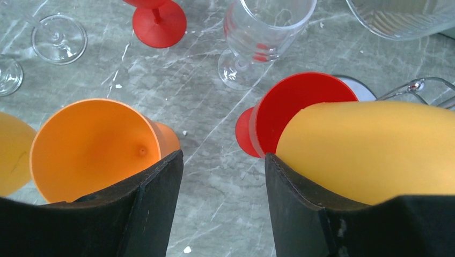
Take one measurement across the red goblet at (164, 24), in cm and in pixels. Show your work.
True span ~ 7.5 cm
Endpoints: (132, 24), (186, 24)
Span in the image = 186 - 132 = 54 px
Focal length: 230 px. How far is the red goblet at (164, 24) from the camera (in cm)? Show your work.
Depth = focal length * true span / span in the image = 230 * 7.5 / 54 = 31.9 cm
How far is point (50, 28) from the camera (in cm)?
31.4
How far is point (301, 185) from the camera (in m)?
0.090
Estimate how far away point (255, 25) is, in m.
0.165
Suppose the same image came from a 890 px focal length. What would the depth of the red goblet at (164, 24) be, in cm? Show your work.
Depth = focal length * true span / span in the image = 890 * 7.5 / 54 = 123.6 cm
